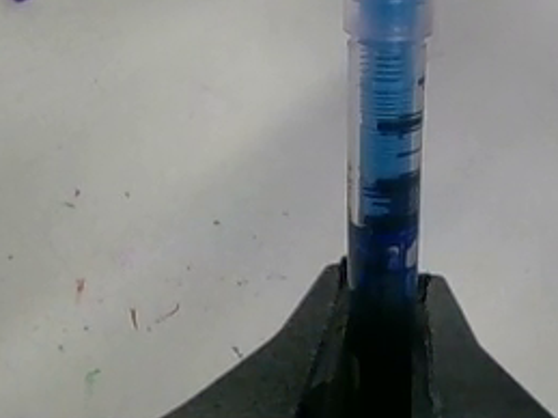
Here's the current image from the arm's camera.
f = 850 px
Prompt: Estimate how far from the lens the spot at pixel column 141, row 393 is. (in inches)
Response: about 15.1 inches

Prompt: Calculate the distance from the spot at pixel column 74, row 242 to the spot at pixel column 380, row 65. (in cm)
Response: about 30.0 centimeters

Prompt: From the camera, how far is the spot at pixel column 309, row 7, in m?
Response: about 0.492 meters

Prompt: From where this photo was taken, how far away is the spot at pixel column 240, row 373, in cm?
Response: about 9.9 centimeters

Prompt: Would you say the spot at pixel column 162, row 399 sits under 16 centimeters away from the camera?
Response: no

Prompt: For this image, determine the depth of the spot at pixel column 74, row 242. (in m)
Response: about 0.386 meters

